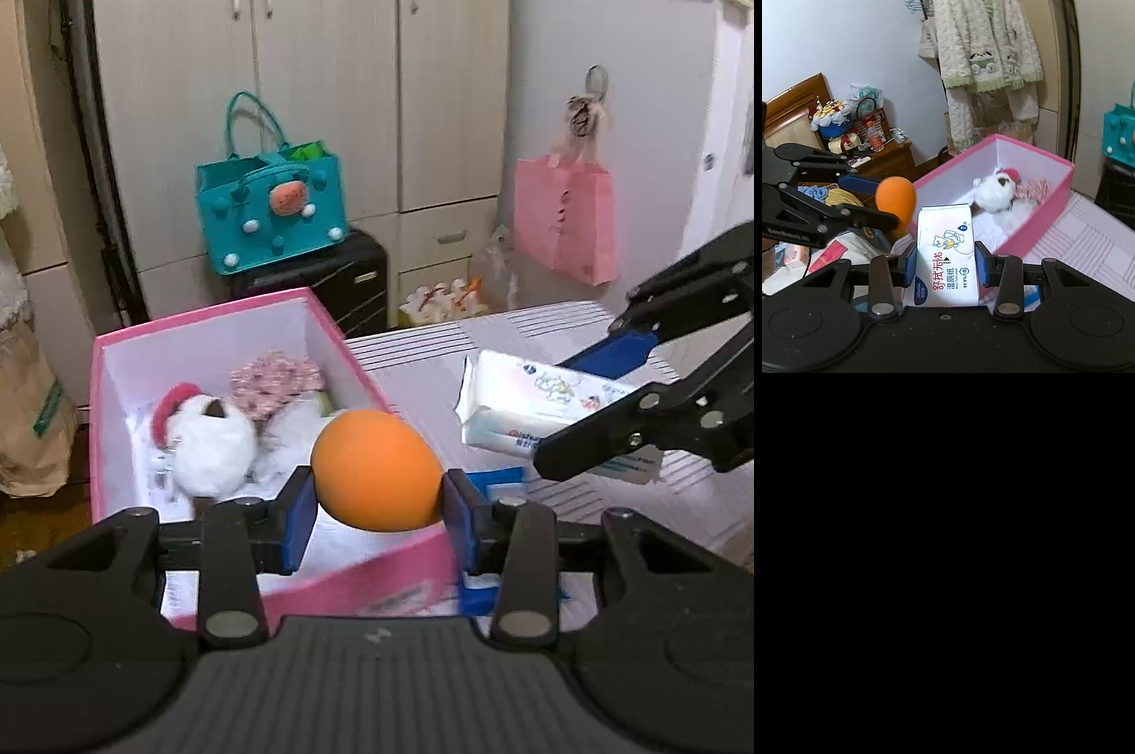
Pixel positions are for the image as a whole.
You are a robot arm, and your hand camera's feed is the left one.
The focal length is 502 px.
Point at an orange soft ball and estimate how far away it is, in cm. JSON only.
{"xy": [377, 469], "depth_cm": 14.3}
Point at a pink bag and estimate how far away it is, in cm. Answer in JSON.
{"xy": [564, 218], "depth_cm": 107.1}
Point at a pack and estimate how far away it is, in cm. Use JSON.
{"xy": [537, 412], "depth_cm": 16.9}
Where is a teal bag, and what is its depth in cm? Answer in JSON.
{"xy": [269, 211], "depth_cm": 92.4}
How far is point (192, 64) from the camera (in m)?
0.84
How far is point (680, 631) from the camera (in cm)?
4.8
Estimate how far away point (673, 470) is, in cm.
40.5
